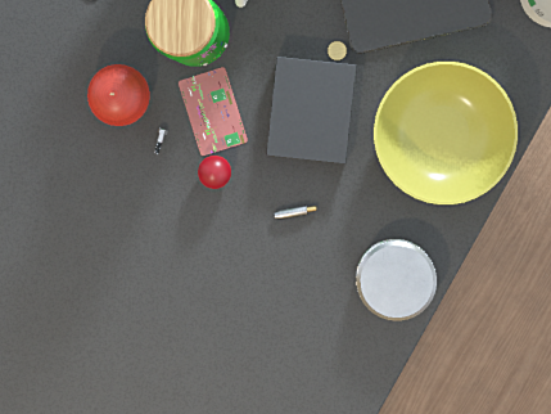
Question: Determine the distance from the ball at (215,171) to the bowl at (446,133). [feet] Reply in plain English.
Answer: 0.8 ft or so.

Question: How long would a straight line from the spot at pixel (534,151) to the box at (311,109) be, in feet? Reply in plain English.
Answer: Around 2.8 ft, point to point.

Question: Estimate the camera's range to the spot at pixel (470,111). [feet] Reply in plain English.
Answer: The spot at pixel (470,111) sits about 4.1 ft away.

